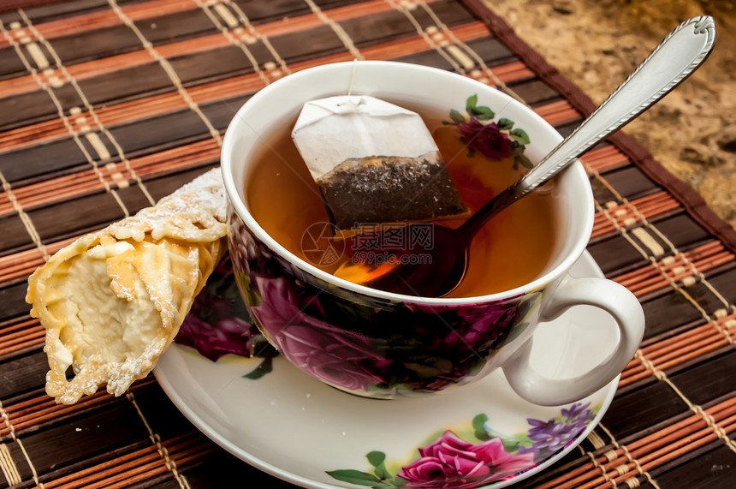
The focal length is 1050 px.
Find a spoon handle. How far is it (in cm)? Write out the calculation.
Location: (617, 108)
Opposite edges: (468, 231), (715, 24)
Size in the image = √((715 − 468)² + (231 − 24)²) = 322 px
Physical size ≈ 8.0 cm
Depth = focal length × physical size / size in the image = 1050 × 8.0 / 322 = 26.1 cm
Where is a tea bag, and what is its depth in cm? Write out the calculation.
Location: (374, 162)
Opposite edges: (299, 116), (460, 215)
Size in the image = √((460 − 299)² + (215 − 116)²) = 189 px
Physical size ≈ 5.3 cm
Depth = focal length × physical size / size in the image = 1050 × 5.3 / 189 = 29.4 cm
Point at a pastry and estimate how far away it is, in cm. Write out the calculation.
Location: (127, 289)
Opposite edges: (46, 390), (221, 176)
Size in the image = √((221 − 46)² + (390 − 176)²) = 276 px
Physical size ≈ 6.9 cm
Depth = focal length × physical size / size in the image = 1050 × 6.9 / 276 = 26.2 cm
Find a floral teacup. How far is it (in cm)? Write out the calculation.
Location: (400, 322)
Opposite edges: (222, 161), (619, 370)
Size in the image = √((619 − 222)² + (370 − 161)²) = 449 px
Physical size ≈ 10.8 cm
Depth = focal length × physical size / size in the image = 1050 × 10.8 / 449 = 25.3 cm
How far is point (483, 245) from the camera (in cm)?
29.6
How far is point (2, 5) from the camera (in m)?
0.377
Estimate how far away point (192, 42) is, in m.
0.386
